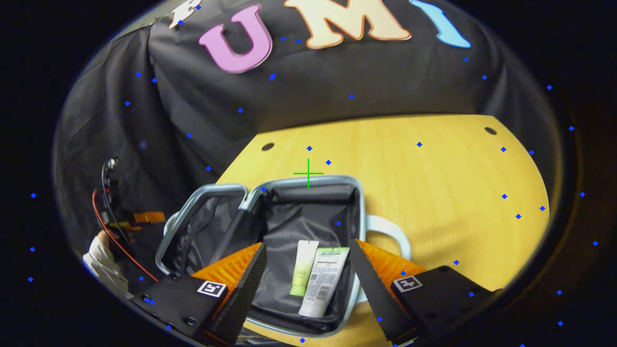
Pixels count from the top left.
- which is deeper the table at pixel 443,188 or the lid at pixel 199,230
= lid
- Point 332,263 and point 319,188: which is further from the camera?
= point 319,188
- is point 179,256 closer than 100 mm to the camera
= no
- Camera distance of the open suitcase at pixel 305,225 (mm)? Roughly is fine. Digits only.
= 341
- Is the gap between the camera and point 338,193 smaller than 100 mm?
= no
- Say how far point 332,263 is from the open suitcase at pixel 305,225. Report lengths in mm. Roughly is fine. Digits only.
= 119
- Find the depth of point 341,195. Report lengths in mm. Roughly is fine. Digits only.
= 333
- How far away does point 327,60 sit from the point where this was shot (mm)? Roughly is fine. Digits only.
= 424
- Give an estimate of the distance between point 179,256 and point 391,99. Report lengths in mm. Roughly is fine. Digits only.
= 876
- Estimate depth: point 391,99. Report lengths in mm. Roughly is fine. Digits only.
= 494
